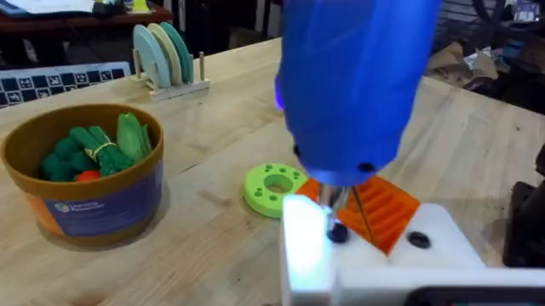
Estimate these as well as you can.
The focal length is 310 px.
**Estimate the distance between the camera and the bright green disc at (274,187).**
41.6 centimeters

**How far is the blue bucket at (85,200) from where the picture was taken?**
26.2 centimeters

**I want to know how far pixel (470,230) is from the camera.**
40.4 centimeters

**So how far away from us is pixel (169,172) in this picture?**
42.2 centimeters

**Give me the direct distance from pixel (186,127) to the bright green disc at (274,187).**
19.7 centimeters

**Is the camera closer to the dark teal vegetable at (77,153) than to pixel (256,153)?**
yes

**how far away is the dark teal vegetable at (77,153) from pixel (470,230)**
47.8 centimeters

